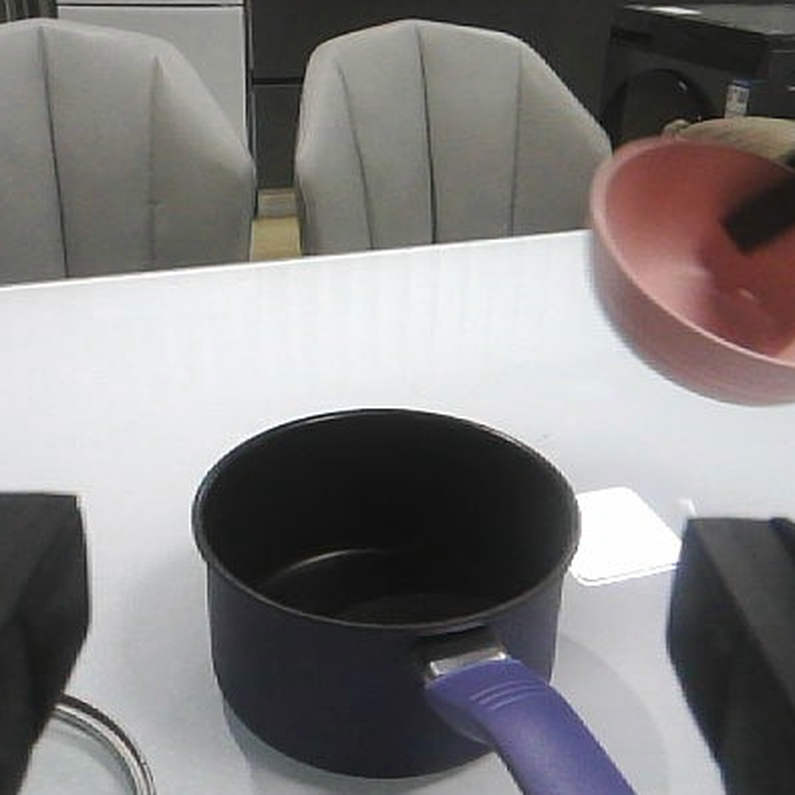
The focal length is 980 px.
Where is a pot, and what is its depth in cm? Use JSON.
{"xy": [389, 546], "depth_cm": 53.2}
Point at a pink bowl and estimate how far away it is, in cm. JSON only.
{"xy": [777, 323], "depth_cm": 44.2}
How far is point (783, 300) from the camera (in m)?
0.443
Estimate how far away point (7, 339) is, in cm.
79.5
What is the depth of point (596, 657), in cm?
47.6
